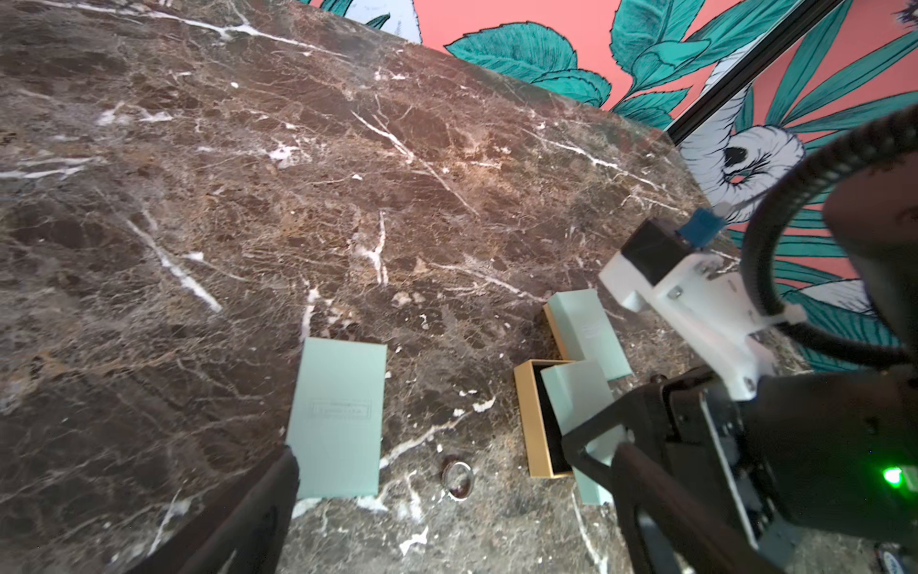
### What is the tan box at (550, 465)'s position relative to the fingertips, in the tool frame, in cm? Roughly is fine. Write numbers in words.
seven centimetres right, then thirteen centimetres down, then nine centimetres forward

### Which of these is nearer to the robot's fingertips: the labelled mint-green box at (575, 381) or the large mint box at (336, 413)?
the large mint box

